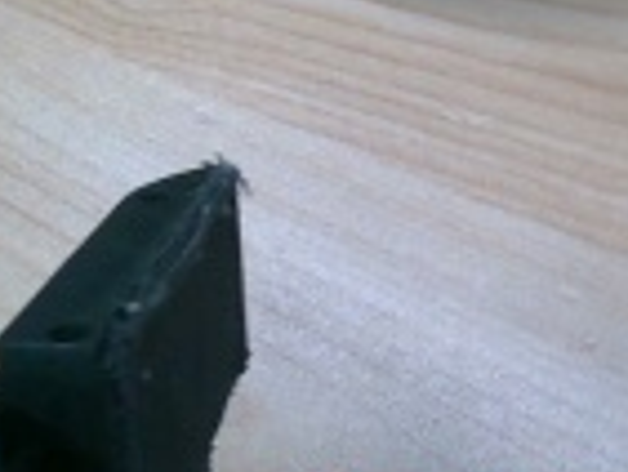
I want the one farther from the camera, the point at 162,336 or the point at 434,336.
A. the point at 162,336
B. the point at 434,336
B
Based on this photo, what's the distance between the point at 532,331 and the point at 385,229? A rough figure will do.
1 inch
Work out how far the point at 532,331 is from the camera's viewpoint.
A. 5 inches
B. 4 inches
A
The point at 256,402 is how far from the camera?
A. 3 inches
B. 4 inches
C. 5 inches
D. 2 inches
C
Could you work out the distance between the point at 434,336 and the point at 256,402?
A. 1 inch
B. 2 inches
A
